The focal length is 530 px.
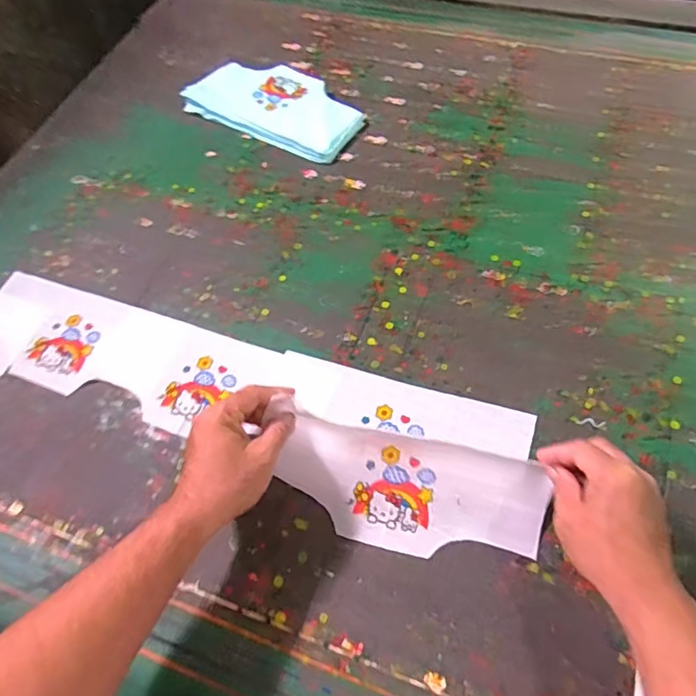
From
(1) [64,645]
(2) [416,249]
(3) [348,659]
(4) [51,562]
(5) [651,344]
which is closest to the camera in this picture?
(1) [64,645]

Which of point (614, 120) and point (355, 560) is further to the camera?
point (614, 120)

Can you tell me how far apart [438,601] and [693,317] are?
0.44 meters

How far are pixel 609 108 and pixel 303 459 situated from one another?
714 mm

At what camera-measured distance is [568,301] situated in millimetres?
649

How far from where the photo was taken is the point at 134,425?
599 mm

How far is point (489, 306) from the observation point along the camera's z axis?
65.5 cm

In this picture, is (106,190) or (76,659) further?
(106,190)

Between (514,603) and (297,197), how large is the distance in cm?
57.9

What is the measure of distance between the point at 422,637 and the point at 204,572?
214 mm

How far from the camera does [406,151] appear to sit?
79.8 centimetres

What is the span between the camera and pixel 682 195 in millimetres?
721

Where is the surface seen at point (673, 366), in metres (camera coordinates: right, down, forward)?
(0.365, 0.021, 0.601)

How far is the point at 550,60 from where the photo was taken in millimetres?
885

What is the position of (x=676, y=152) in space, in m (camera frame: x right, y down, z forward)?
(0.466, -0.278, 0.764)

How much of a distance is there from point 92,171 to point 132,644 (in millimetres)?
684

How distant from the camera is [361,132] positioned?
2.710ft

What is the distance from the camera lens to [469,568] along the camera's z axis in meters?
0.51

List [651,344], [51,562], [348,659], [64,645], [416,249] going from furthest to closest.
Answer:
[416,249] > [651,344] > [51,562] > [348,659] > [64,645]

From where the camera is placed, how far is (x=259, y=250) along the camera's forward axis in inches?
28.29

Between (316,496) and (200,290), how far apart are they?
31.4 cm

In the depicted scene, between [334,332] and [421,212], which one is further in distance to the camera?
[421,212]

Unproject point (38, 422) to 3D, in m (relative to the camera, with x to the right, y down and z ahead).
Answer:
(-0.357, 0.085, 0.607)
